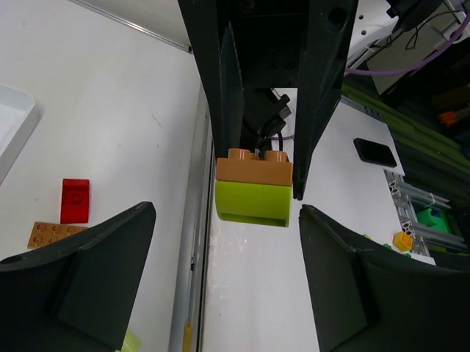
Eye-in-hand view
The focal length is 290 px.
* **the red lego left or right of hand:** left
* **lateral correction for the orange studded plastic brick at 45,234:** left
* **the yellow-green studded plastic brick at 252,203 from gripper fingertips:** 31 mm
